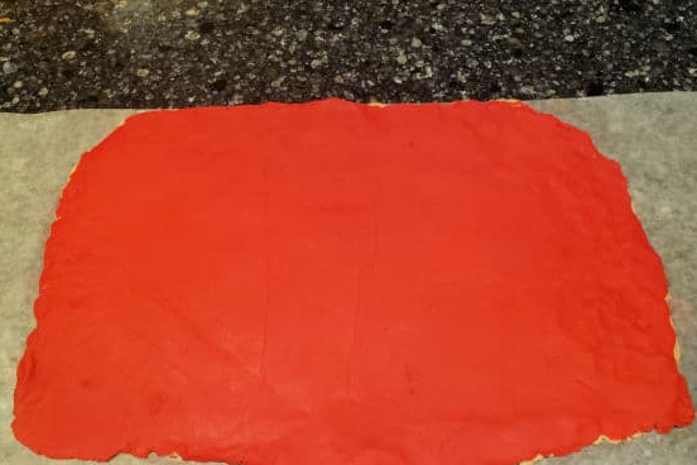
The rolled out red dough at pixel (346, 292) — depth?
About 514mm from the camera.

